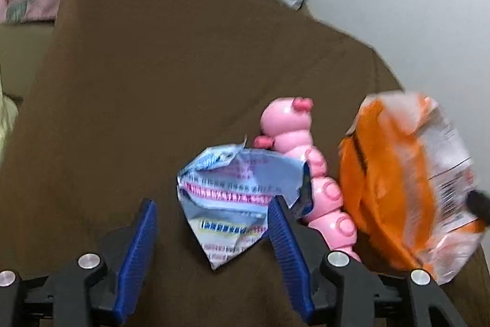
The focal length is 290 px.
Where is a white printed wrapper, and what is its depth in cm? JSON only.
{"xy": [227, 189], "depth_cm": 13.7}
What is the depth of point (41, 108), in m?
0.15
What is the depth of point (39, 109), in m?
0.15
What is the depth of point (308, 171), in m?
0.15
